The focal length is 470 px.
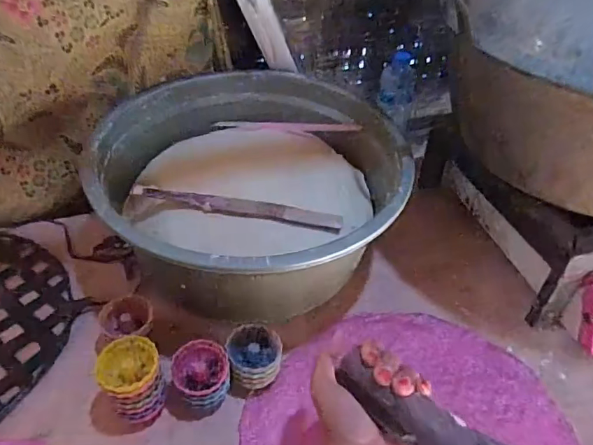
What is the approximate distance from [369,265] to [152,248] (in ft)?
1.159

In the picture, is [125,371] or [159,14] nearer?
[125,371]

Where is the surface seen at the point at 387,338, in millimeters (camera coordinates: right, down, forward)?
(113, 146, 602)

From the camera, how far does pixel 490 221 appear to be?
76.0 centimetres

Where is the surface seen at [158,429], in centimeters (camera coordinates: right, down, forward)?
(-15.0, 22.5, 50.3)

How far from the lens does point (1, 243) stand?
689mm

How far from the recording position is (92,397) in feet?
1.713

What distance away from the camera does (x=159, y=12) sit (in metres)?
0.637

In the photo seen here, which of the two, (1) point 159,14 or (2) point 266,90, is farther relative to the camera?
(2) point 266,90

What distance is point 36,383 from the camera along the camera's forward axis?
0.533 meters

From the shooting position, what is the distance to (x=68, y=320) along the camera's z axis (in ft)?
1.928

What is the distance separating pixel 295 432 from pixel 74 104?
1.816 ft

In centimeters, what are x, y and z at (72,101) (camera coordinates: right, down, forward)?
(-33.6, -18.2, 68.5)

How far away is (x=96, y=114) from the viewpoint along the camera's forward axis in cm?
71.3

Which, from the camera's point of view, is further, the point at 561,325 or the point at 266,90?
the point at 266,90

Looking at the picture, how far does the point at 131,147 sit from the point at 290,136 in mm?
238

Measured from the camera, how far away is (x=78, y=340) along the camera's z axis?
57.3 cm

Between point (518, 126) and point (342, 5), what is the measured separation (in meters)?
0.484

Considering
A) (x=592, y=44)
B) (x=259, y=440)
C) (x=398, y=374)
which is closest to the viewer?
(x=398, y=374)

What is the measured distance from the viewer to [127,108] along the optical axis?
676 millimetres

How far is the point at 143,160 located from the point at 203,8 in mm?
242

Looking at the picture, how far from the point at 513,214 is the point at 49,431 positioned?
23.54 inches

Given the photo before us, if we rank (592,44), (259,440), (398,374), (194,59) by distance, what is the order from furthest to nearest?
(194,59) → (259,440) → (592,44) → (398,374)
